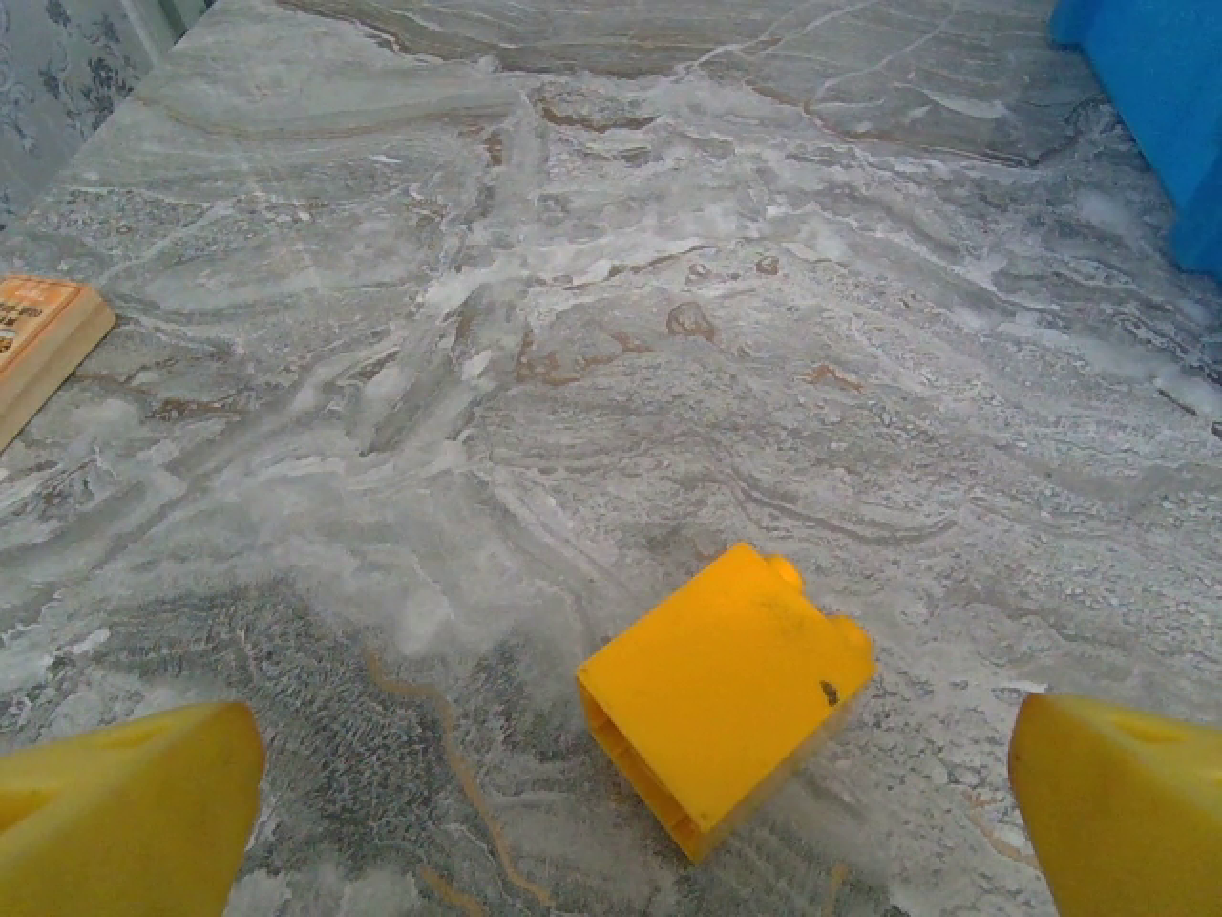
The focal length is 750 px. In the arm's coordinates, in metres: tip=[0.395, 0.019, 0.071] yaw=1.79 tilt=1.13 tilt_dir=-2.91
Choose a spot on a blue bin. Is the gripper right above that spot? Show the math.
Blue bin: pixel (1152, 48)
Where the gripper would land: (638, 841)
Error right in the picture ~ 0.170 m
Error up in the picture ~ 0.225 m
Picture right, in the arm's axes = (cos(yaw), sin(yaw)) = (cos(1.79), sin(1.79)) = (-0.217, 0.976)
Picture up, in the arm's axes = (-sin(yaw), cos(yaw)) = (-0.976, -0.217)
Move = error right * picture right + error up * picture up = 0.170 * (-0.217, 0.976) + 0.225 * (-0.976, -0.217) = (-0.256, 0.117) m
Goal = tip + move = (0.395, 0.019) + (-0.256, 0.117) = (0.139, 0.136) m
Length of the move = sqrt((-0.256)**2 + 0.117**2) = 0.281 m
Lined up (within 0.02 m)? 0.281 >= 0.02, so no
